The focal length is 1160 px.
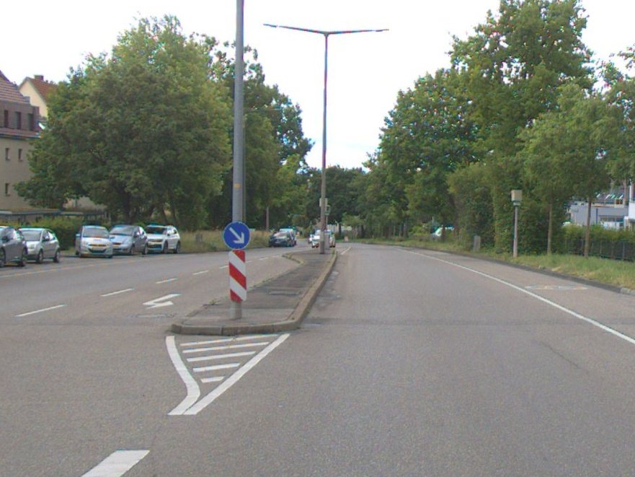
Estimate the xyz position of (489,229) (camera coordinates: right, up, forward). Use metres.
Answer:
(9.79, 0.50, 65.90)

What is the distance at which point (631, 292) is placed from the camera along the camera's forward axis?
25909 millimetres

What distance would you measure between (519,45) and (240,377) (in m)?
43.6

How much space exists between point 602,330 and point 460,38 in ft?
138

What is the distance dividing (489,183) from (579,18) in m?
12.5

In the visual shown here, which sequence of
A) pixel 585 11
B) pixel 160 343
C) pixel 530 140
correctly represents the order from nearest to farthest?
pixel 160 343
pixel 530 140
pixel 585 11

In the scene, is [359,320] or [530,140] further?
[530,140]

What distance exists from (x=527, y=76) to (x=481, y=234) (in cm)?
1346

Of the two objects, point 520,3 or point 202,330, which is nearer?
point 202,330

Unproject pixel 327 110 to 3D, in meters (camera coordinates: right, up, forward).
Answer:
(0.57, 6.52, 62.52)

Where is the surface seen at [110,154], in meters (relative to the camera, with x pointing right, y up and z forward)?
(-12.63, 4.97, 74.23)

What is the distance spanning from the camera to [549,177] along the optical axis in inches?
1636

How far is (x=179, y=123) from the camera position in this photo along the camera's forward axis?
2987 inches

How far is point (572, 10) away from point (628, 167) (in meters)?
22.8

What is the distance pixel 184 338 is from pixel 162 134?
57.0m

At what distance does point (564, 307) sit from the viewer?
22.3 metres

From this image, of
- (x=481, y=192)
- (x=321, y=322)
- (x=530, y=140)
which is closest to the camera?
(x=321, y=322)

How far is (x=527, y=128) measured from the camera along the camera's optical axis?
164 feet

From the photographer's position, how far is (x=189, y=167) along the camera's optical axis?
76.1 meters

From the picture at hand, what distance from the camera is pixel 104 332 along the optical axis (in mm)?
18332

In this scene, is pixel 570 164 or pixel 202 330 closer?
pixel 202 330

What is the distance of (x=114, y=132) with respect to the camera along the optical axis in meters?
72.5

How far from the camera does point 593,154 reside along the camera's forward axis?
39.9 metres
